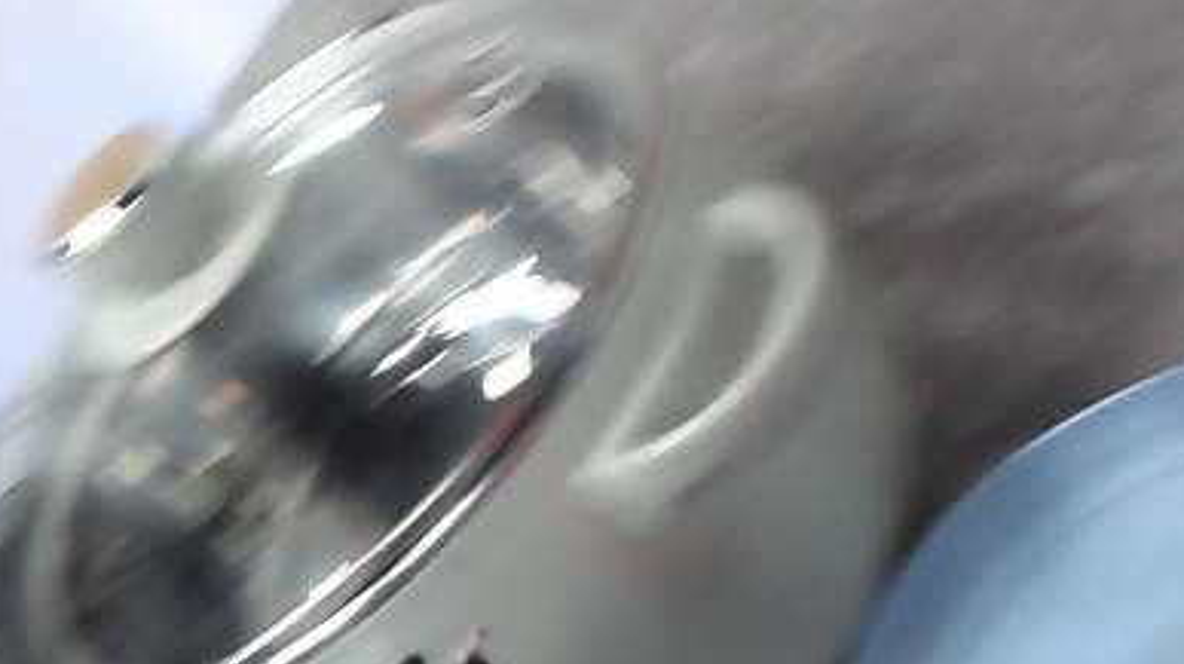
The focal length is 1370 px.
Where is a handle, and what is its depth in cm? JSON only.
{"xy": [769, 227], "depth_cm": 28.0}
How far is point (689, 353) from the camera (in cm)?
28.3
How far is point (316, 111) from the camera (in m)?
0.425
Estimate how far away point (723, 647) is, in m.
0.301
